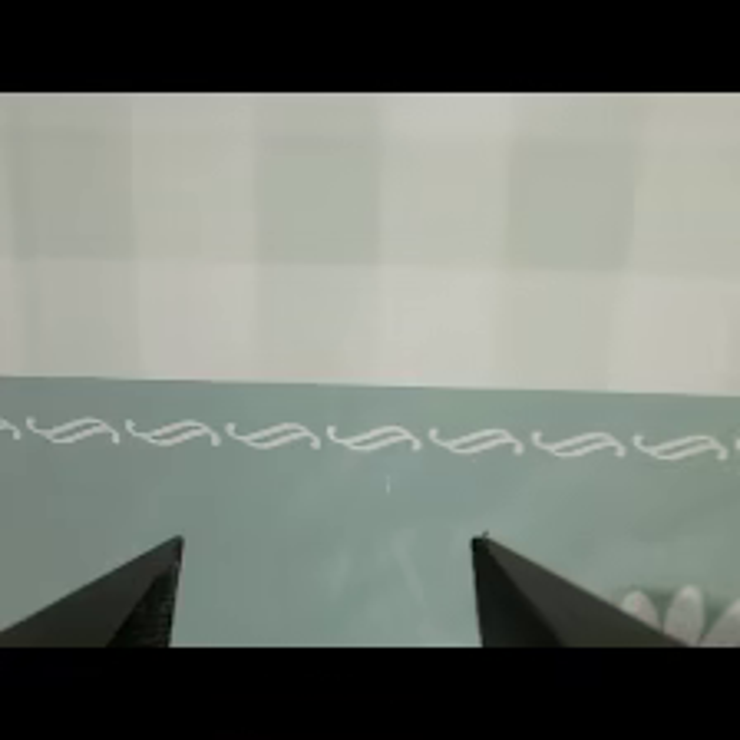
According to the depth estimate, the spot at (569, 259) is 258 millimeters from the camera.
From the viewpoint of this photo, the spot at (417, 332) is 267 millimeters away.
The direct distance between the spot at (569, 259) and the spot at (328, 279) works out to 82 millimeters.
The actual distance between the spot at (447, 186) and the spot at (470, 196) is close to 8 millimeters.
